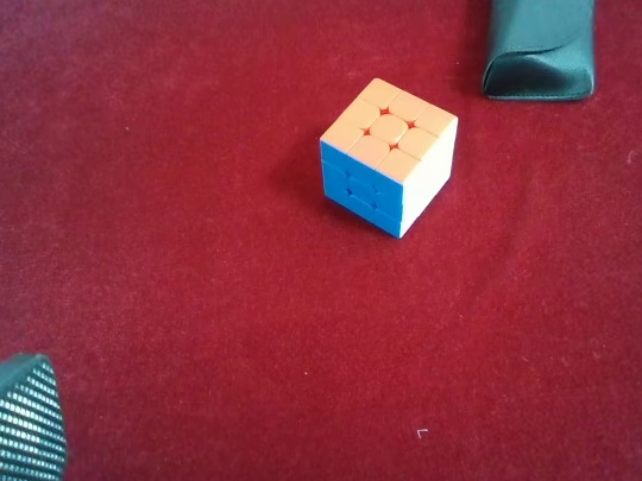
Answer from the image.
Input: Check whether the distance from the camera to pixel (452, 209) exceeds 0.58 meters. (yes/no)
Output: no
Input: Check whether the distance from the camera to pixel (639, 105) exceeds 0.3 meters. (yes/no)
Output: yes
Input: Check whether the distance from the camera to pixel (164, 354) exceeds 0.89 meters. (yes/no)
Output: no
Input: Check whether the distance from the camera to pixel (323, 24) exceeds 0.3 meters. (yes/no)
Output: yes
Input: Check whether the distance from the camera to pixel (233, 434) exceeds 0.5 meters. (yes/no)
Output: no
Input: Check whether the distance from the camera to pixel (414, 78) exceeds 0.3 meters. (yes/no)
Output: yes
